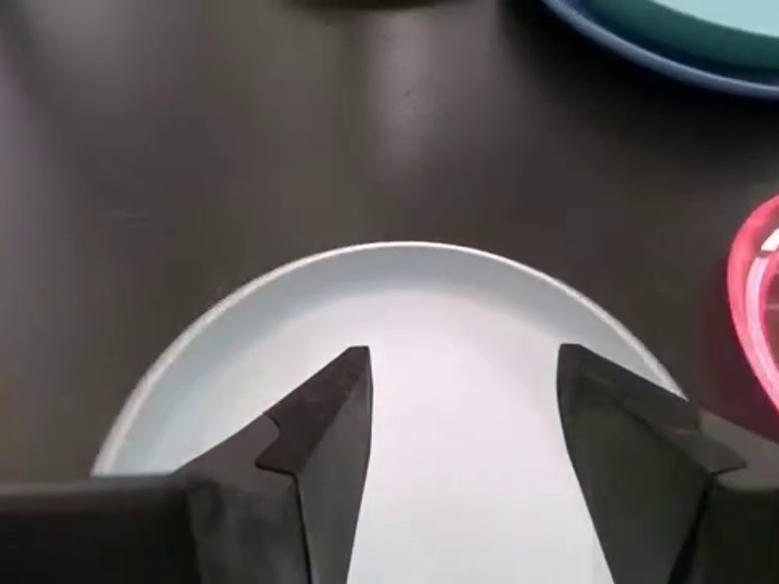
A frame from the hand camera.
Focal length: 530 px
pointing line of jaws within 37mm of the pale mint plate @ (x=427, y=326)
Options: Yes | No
Yes
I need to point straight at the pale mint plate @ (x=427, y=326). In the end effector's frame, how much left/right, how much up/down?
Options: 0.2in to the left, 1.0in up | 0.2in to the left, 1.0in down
0.2in to the left, 1.0in down
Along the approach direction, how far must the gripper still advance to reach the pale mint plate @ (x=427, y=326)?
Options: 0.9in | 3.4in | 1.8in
3.4in
